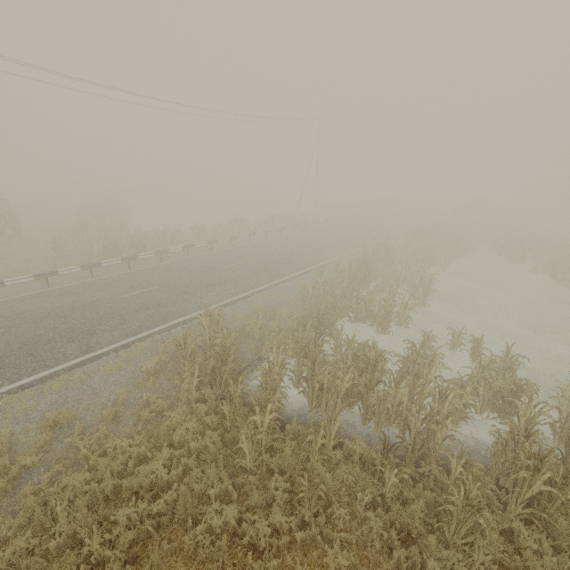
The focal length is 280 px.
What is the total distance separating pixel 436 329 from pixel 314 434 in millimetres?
10200

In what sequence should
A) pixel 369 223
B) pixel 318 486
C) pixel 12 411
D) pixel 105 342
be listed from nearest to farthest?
pixel 318 486
pixel 12 411
pixel 105 342
pixel 369 223

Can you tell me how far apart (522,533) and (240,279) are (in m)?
13.7

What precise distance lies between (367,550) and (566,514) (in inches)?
159

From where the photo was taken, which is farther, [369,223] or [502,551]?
[369,223]

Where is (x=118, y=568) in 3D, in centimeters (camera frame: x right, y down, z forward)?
(-263, 449, 452)

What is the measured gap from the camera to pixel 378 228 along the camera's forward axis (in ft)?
104

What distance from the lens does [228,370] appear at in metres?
7.34

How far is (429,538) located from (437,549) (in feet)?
0.67

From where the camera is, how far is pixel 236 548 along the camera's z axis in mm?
5082

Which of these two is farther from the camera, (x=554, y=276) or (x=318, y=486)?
(x=554, y=276)

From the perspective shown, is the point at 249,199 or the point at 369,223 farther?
the point at 249,199

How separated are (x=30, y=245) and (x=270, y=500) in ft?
80.8

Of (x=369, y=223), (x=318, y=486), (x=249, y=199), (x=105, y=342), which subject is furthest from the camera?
(x=249, y=199)

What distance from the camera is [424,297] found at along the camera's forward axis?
47.5 feet

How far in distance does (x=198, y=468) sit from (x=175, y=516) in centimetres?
133

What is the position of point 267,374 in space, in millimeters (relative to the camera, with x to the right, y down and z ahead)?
(-475, 2447, 7793)

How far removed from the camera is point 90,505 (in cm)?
549

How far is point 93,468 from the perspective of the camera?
20.5 feet

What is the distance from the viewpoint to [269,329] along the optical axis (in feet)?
38.0
